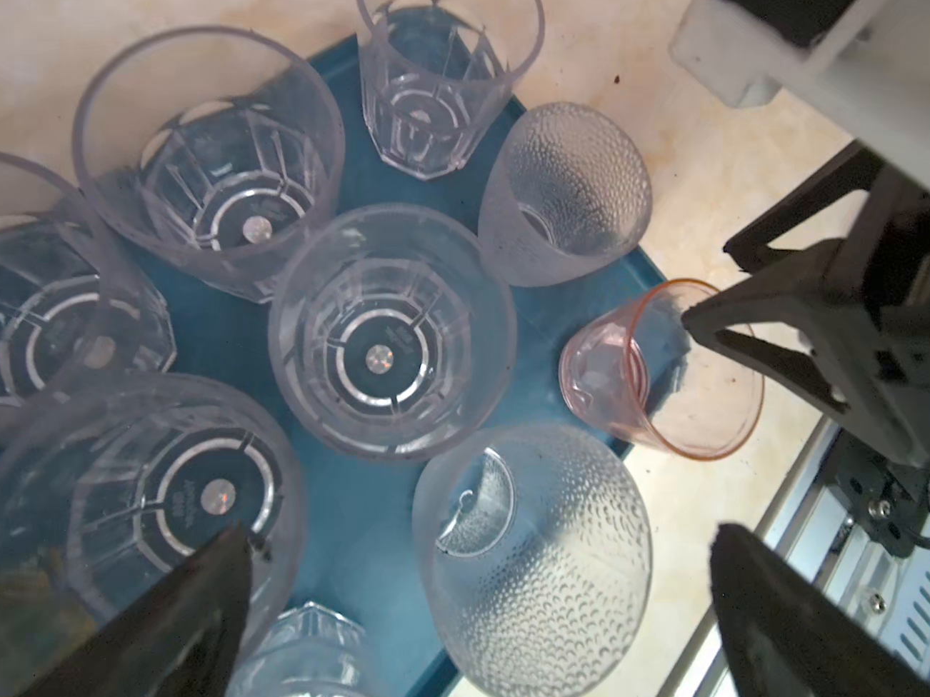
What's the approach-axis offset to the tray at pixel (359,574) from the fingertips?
79 millimetres.
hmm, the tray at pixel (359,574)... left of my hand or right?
Left.
